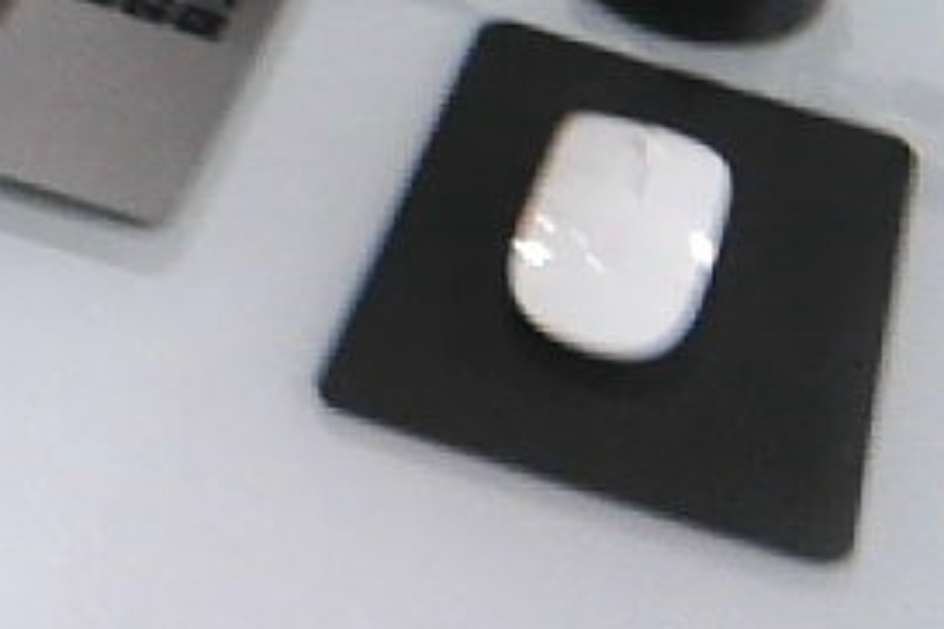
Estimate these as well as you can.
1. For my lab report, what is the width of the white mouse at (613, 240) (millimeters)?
Close to 60 mm.
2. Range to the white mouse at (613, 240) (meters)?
Around 0.526 m.
